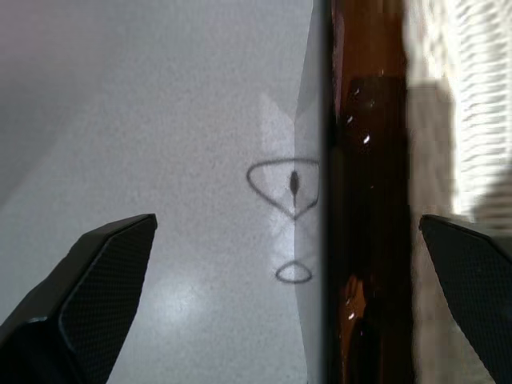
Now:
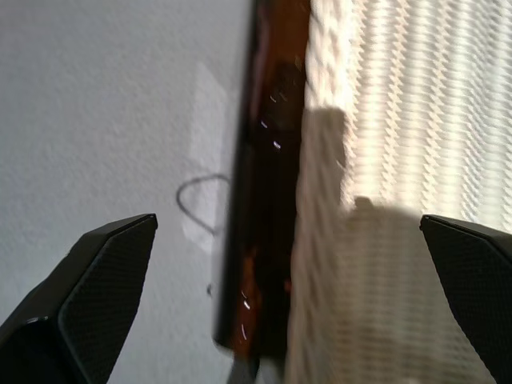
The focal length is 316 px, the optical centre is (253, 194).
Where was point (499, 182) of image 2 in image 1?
out of view
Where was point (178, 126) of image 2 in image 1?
[247, 159]
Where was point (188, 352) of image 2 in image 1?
[278, 382]
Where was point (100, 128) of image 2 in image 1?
[176, 169]
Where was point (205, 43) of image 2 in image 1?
[265, 73]
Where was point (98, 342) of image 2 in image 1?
on the gripper
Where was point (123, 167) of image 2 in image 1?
[200, 205]
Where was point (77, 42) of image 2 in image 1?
[148, 91]
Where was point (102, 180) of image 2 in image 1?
[183, 218]
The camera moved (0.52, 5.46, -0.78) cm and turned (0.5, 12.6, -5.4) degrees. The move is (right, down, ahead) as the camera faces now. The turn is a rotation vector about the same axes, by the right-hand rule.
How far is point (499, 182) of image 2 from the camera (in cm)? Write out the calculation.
In image 1: out of view, so can't triangulate
Estimated depth ~ 18.1 cm
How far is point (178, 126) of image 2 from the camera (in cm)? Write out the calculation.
In image 1: (247, 159)
Lens distortion: small
Corrected for the turn = (247, 159) rotated by (-0.5, -12.6, 5.4) degrees = (180, 157)
Parallax in y = 157 - 126 = 31 px
Pixels from centre = 157 - 194 = -37 px
Depth = (focal length * move down - pixels from centre * move ahead) / parallax = (316 * 5.46 - (-37) * (-0.78)) / 31 = (1725.36 - 28.86) / 31 = 1696.5 / 31 = 54.7 cm
